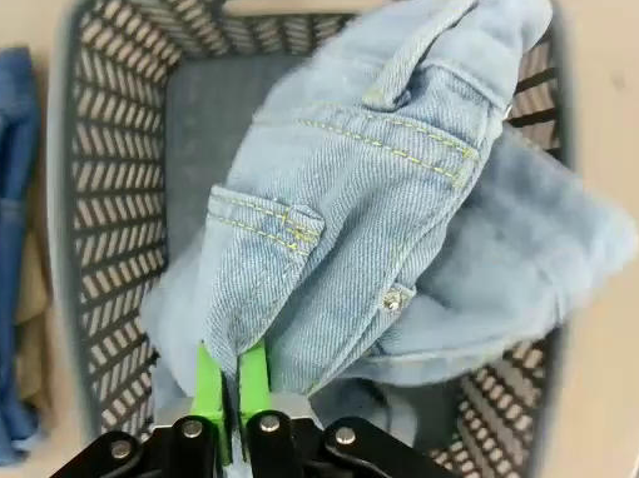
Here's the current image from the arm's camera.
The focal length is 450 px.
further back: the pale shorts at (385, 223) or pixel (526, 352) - pixel (526, 352)
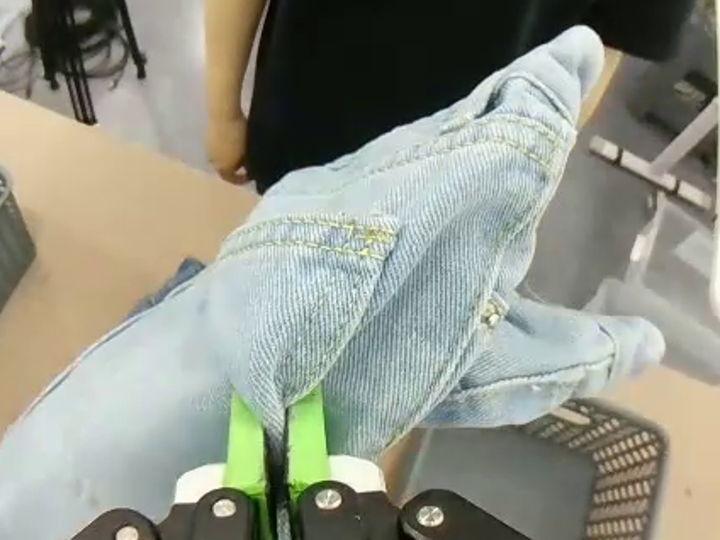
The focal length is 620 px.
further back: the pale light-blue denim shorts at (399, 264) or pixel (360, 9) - pixel (360, 9)
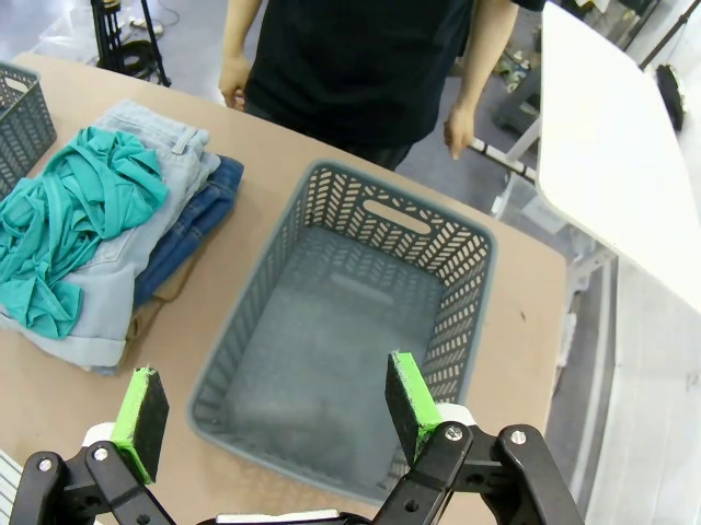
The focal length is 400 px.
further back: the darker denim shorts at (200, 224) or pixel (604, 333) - pixel (604, 333)
